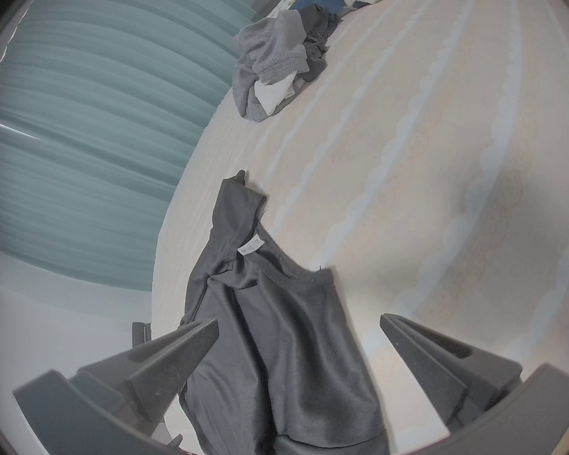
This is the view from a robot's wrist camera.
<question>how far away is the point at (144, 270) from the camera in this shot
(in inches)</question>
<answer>71.2</answer>
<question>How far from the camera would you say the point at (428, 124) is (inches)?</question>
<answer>4.0</answer>
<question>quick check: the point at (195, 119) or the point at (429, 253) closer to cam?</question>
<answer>point at (429, 253)</answer>
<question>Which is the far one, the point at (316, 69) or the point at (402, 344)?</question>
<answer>point at (316, 69)</answer>
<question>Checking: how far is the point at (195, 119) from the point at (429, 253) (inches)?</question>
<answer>62.9</answer>
